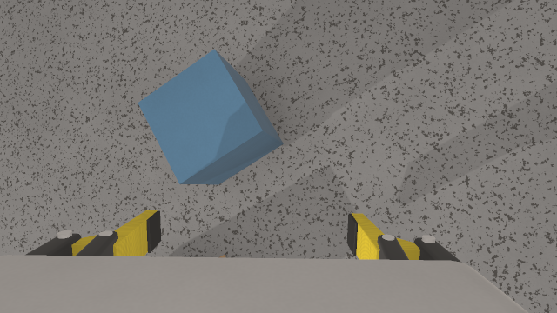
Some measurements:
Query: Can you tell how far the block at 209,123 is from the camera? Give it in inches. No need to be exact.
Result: Approx. 6 inches.
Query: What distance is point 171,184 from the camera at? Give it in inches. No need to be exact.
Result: Approx. 8 inches.
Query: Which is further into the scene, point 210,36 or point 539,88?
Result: Point 210,36.
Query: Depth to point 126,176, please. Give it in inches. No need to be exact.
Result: Approx. 8 inches.
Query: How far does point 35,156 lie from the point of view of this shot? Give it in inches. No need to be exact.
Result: Approx. 9 inches.
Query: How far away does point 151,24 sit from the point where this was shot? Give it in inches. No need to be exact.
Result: Approx. 8 inches.
